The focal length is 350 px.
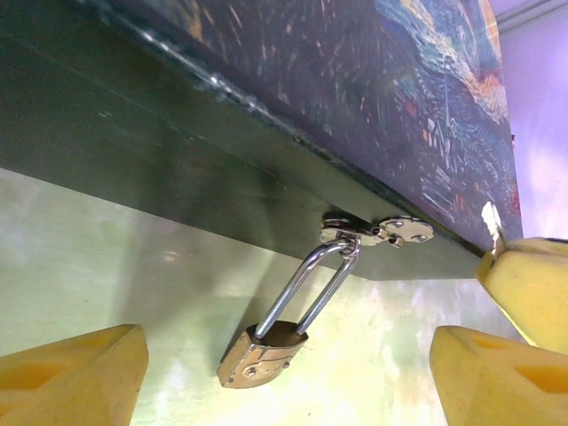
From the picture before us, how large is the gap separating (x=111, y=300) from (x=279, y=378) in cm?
8.7

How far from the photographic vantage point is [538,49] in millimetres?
655

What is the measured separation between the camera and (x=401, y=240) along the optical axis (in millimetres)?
110

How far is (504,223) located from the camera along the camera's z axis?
16.0 cm

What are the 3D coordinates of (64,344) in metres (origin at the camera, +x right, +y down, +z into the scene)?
(-0.049, 0.029, 0.077)

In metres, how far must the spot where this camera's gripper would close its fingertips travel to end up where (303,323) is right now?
0.047

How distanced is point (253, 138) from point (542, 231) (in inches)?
27.30

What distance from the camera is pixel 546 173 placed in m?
0.606

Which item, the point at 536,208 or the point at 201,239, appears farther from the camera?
the point at 536,208

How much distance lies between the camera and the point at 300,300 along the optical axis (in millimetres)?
179

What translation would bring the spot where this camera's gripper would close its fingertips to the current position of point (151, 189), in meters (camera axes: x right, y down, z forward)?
(-0.040, -0.037, 0.008)

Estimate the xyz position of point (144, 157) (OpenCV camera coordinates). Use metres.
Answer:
(-0.033, -0.013, 0.081)

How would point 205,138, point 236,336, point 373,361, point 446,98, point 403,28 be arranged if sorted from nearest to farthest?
point 205,138 < point 403,28 < point 446,98 < point 236,336 < point 373,361

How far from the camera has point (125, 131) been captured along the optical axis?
70 mm

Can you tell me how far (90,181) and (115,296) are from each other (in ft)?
0.131

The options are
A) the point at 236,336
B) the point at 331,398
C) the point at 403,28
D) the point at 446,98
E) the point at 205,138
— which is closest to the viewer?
the point at 205,138

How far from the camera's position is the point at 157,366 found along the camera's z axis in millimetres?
123

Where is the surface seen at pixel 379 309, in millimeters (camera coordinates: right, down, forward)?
(64, 65, 233)

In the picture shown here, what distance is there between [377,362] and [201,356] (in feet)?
0.434

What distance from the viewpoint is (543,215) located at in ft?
1.952

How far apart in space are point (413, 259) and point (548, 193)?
60.4cm

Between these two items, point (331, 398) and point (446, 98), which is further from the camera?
point (331, 398)

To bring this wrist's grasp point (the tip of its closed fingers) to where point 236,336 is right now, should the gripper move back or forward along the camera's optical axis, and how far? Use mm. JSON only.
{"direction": "forward", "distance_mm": 53}

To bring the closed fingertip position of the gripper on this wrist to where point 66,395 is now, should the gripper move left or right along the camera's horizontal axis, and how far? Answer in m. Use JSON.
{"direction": "left", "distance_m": 0.040}

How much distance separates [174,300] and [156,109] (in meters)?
0.090

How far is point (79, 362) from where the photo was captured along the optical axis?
0.228 ft

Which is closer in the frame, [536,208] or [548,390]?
[548,390]
